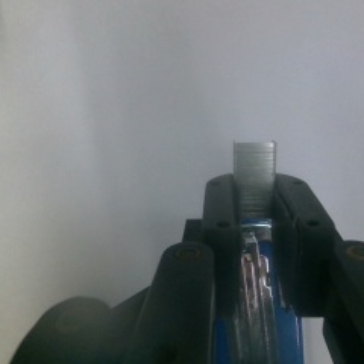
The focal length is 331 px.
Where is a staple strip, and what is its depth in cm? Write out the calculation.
Pixel: (254, 173)
Edge pixels: (255, 143), (255, 217)
Apparent size = 217 - 143 = 74 px
Actual size ≈ 2.3 cm
Distance = focal length * actual size / apparent size = 331 * 2.3 / 74 = 10.3 cm
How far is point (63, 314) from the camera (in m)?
0.059
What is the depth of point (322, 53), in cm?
19.0
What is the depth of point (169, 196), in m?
0.191
